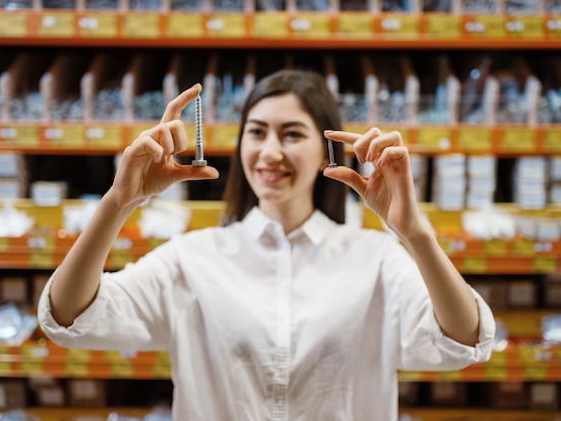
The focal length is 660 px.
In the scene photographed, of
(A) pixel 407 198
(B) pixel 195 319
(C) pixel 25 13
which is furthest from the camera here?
(C) pixel 25 13

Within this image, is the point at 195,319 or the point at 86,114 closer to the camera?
the point at 195,319

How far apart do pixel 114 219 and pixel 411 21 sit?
4.89 feet

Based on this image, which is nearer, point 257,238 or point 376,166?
point 376,166

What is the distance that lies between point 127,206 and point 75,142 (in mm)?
1242

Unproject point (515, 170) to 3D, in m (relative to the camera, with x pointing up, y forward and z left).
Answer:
(0.15, 2.48, -0.89)

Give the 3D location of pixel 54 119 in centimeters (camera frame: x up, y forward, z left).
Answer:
(33, 238, 82)

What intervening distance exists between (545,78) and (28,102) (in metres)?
1.99

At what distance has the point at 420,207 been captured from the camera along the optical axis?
7.99 feet

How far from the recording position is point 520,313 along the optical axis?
2.56 metres

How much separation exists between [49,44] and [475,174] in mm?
1727

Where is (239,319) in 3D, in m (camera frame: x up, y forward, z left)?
(-0.23, 1.41, 0.09)

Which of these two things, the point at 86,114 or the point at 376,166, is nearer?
the point at 376,166

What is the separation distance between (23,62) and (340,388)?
1.86 meters

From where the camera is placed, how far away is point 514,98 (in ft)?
7.91

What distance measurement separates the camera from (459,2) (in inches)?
91.3

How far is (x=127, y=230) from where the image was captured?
97.4 inches

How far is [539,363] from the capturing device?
235cm

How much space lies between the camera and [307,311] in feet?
4.68

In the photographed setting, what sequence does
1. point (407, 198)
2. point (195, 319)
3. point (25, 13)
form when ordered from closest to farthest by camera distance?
point (407, 198) < point (195, 319) < point (25, 13)

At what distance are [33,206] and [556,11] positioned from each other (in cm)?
202

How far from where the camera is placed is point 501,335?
2.42 metres

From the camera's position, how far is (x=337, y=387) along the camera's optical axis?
1412 mm
